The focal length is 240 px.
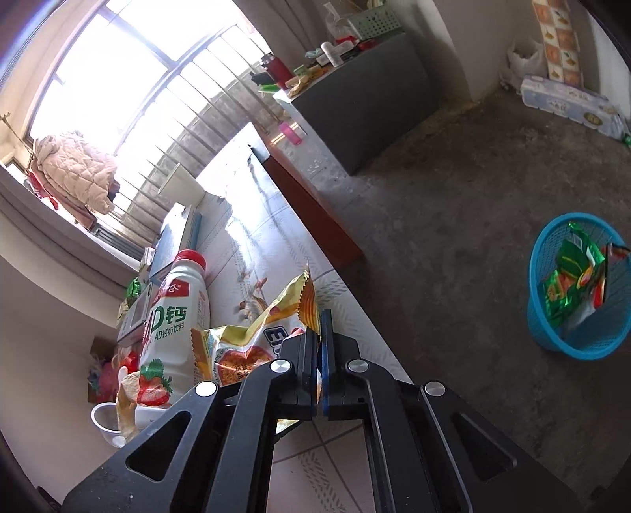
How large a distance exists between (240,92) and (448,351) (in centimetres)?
213.4

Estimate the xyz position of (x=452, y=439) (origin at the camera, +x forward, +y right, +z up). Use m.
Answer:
(0.042, 0.034, -0.047)

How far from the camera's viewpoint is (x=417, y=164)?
76.9 centimetres

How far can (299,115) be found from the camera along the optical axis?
741 mm

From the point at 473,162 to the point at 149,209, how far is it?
2502 millimetres

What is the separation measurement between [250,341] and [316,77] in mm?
873

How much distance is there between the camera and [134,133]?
133.8 cm

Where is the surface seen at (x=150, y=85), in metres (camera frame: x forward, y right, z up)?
(1.171, -1.373, 1.384)

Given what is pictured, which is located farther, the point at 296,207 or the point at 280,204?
the point at 296,207

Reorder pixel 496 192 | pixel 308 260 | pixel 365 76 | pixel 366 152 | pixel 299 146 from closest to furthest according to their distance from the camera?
pixel 308 260
pixel 496 192
pixel 365 76
pixel 366 152
pixel 299 146

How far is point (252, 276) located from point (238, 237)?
67 millimetres

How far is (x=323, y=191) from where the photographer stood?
986 mm

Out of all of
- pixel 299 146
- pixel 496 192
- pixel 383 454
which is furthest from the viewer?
pixel 299 146

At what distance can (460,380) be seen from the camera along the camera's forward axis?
1.362ft

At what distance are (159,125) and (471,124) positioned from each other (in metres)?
2.12

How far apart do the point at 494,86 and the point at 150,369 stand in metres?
1.41

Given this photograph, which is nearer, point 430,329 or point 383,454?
point 383,454

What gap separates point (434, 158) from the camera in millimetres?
736

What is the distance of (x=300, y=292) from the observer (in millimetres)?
129

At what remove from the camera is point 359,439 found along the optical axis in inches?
3.60

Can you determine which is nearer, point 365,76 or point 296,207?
point 296,207

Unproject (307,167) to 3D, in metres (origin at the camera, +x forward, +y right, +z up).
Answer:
(1.163, -0.073, 0.461)

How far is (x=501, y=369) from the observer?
370 mm
